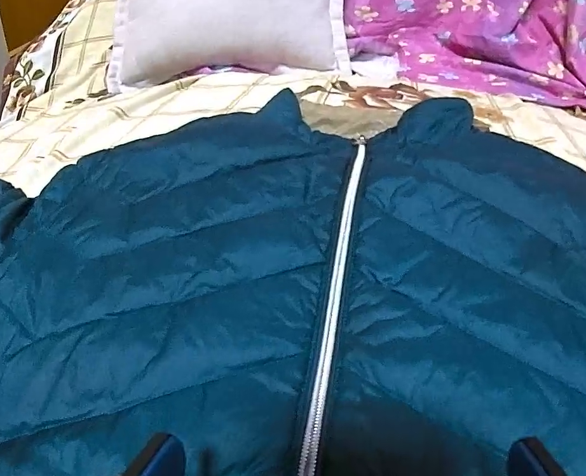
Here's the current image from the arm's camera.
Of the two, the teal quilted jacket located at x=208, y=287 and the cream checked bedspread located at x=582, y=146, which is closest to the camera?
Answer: The teal quilted jacket.
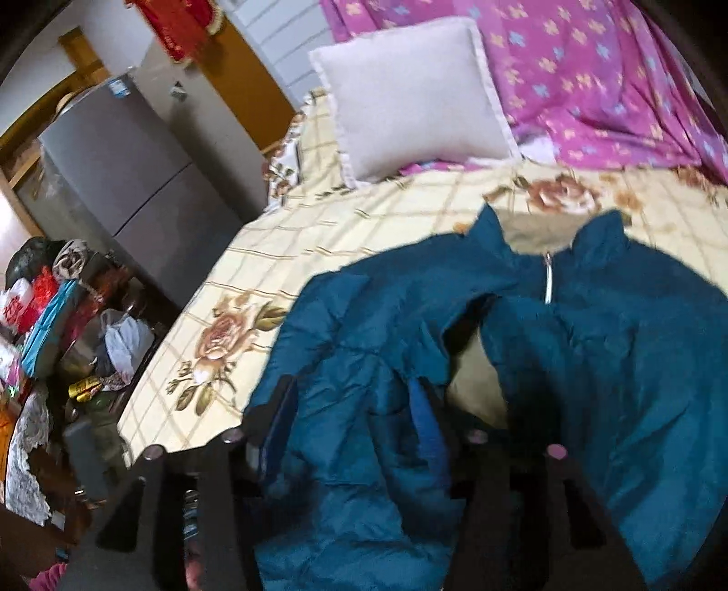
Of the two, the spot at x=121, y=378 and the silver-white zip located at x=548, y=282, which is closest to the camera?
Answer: The silver-white zip located at x=548, y=282.
